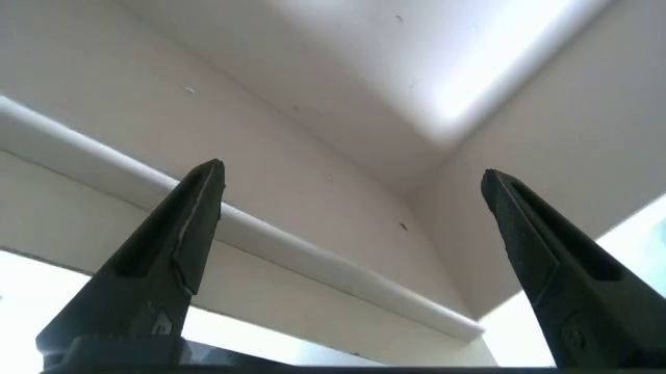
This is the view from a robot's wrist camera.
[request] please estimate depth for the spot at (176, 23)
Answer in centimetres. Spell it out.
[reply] Twenty-two centimetres
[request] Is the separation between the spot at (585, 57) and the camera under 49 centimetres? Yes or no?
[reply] Yes
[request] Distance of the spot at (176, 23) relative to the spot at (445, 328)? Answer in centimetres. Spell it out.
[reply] Twenty-six centimetres
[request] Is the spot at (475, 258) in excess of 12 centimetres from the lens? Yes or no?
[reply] Yes
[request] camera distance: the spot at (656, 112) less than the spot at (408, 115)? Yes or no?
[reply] Yes
